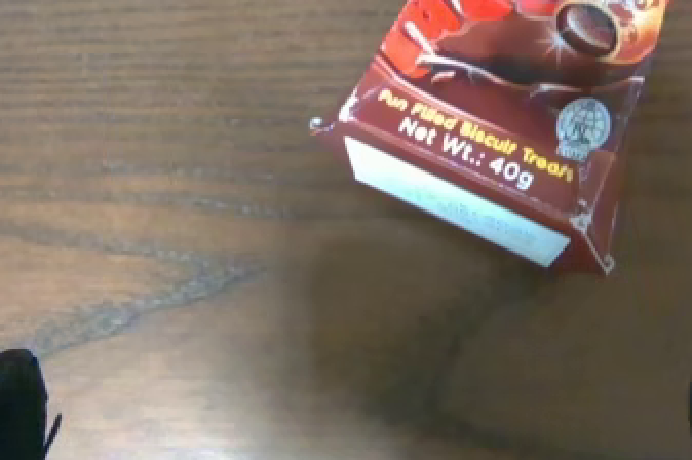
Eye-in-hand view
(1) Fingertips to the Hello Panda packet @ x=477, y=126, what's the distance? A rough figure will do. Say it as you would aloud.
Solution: seven centimetres
